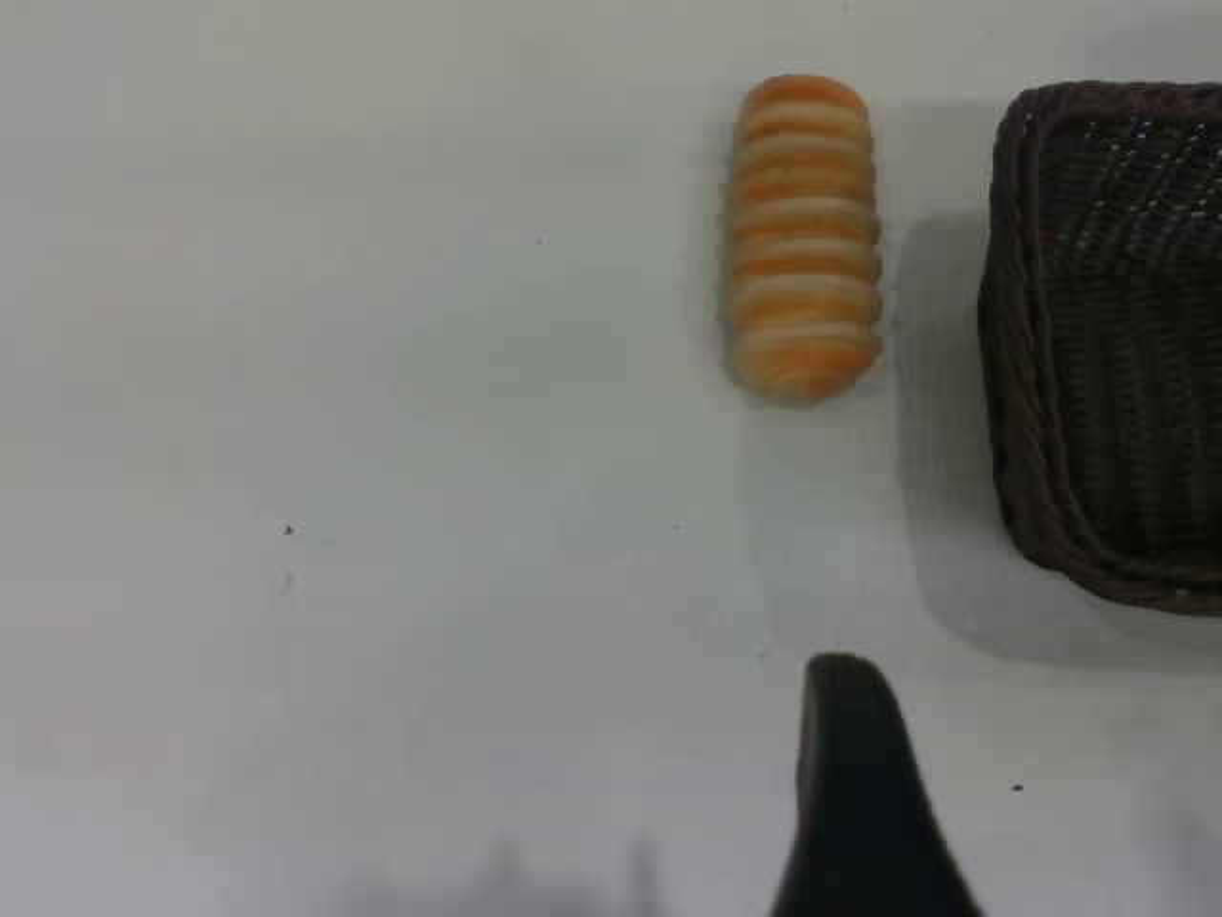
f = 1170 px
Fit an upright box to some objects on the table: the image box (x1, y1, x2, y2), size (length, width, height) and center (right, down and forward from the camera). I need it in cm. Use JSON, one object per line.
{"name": "bread loaf", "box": [726, 76, 882, 401], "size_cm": [13.9, 6.0, 3.9], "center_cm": [8.0, -9.1, 49.9]}

